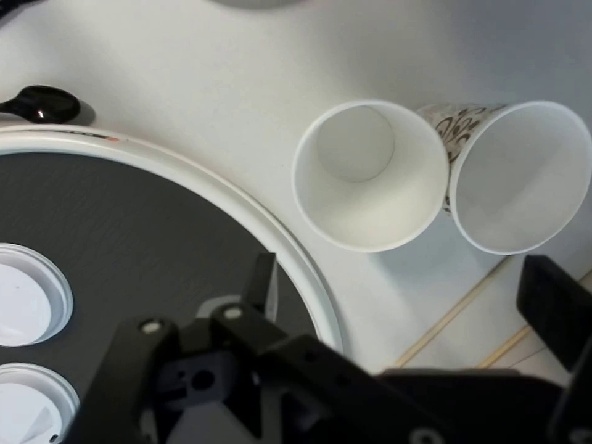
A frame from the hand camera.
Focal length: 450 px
Give me the depth of the spot at pixel (45, 114). Report lengths in meters.
0.343

How far does the tabletop located at (209, 74) lie from the point of view of this shot? Report lengths in meters.
0.344

Which is nearest the camera out of the spot at pixel (174, 28) and the spot at pixel (586, 240)?
spot at pixel (174, 28)

What's the depth to the spot at pixel (25, 306)? Report lengths in meters.
0.373

